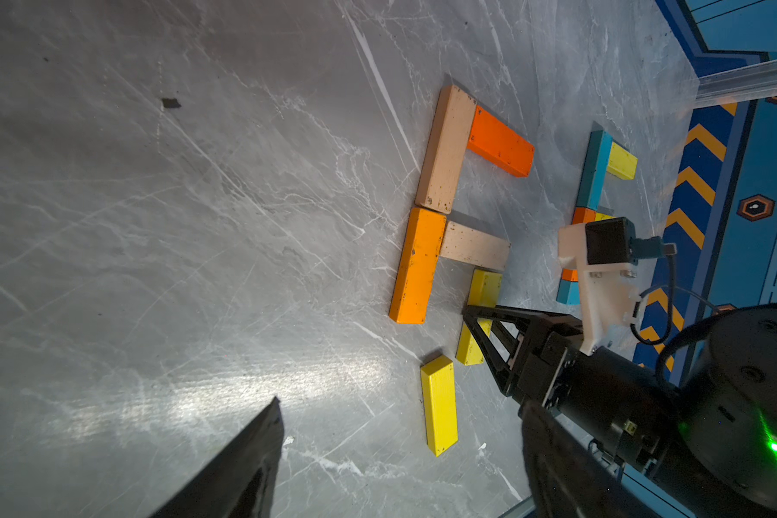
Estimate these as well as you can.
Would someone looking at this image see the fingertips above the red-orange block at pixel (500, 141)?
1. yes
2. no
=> 2. no
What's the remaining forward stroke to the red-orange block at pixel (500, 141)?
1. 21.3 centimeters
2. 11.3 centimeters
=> 1. 21.3 centimeters
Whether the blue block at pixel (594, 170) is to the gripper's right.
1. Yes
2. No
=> 1. Yes
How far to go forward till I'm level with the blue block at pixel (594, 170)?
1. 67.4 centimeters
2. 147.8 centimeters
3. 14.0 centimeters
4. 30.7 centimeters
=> 4. 30.7 centimeters
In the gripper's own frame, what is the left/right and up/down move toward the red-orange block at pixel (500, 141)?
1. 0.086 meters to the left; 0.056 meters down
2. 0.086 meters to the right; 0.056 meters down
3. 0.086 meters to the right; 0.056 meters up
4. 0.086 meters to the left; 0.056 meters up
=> 3. 0.086 meters to the right; 0.056 meters up
